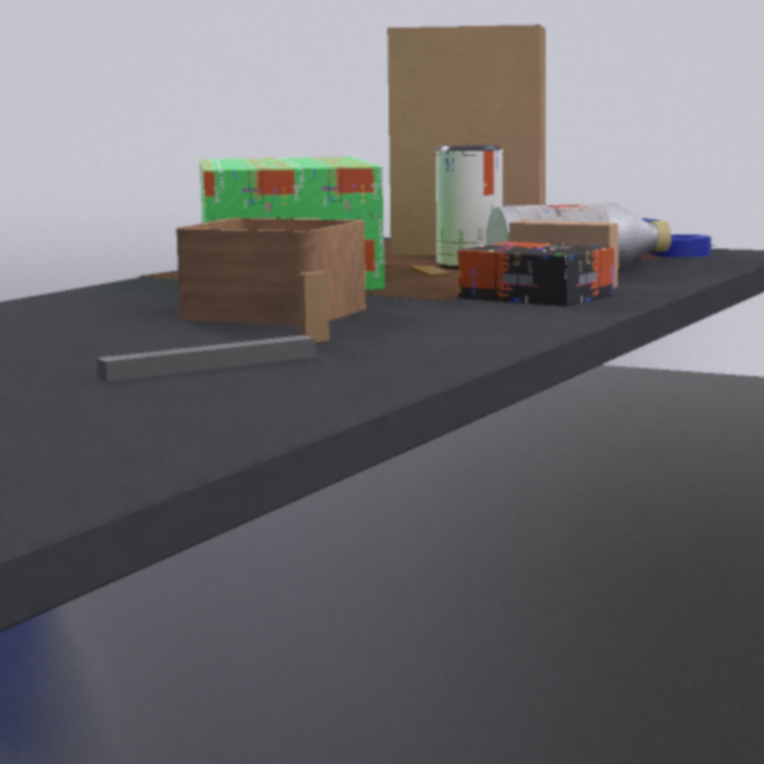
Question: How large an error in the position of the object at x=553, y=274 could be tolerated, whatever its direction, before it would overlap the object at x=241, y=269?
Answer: About 9.3 centimetres.

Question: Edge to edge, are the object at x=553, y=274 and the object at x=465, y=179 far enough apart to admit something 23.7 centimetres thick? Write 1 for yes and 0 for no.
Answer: 0

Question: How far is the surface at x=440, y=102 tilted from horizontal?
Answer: About 90°.

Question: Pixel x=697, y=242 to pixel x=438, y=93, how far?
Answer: About 31.8 centimetres.

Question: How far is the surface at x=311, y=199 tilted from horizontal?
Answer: About 90°.

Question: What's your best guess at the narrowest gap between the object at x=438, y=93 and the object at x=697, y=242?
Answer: About 11.6 centimetres.

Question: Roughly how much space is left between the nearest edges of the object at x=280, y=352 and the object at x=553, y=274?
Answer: About 29.2 centimetres.

